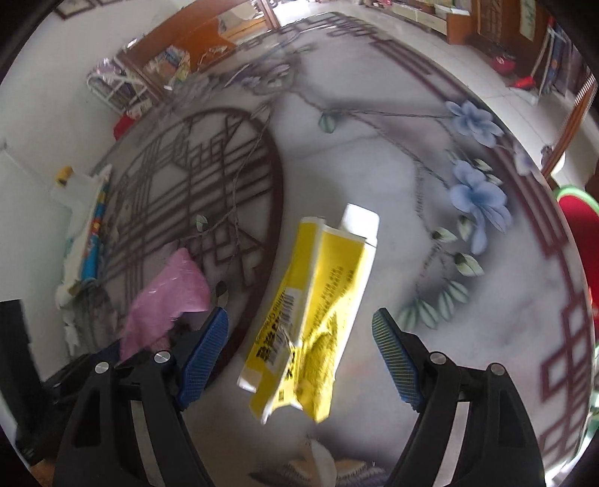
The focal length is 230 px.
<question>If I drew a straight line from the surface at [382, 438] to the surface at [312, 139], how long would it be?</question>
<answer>24.9 cm</answer>
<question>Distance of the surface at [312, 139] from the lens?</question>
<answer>19.6 cm</answer>
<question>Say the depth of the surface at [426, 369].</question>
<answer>6.5 cm</answer>
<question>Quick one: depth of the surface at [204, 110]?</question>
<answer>29.1 cm</answer>
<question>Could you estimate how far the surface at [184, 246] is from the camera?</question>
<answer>21.2 cm</answer>
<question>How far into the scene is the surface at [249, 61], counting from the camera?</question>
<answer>31.0 cm</answer>
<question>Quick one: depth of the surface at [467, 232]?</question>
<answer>12.9 cm</answer>
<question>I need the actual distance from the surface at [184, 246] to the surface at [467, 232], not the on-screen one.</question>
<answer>24.9 cm</answer>
